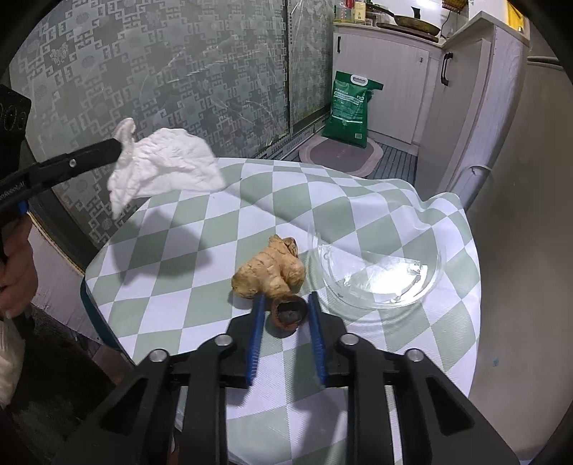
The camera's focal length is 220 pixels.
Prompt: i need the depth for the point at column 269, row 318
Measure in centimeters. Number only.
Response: 12.1

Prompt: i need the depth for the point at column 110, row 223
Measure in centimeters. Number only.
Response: 39.8

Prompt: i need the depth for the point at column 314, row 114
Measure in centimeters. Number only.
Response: 115.0

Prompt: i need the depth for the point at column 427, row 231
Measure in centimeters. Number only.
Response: 13.7

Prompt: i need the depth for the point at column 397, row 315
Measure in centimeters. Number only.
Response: 11.5

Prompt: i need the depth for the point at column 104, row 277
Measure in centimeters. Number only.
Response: 12.9

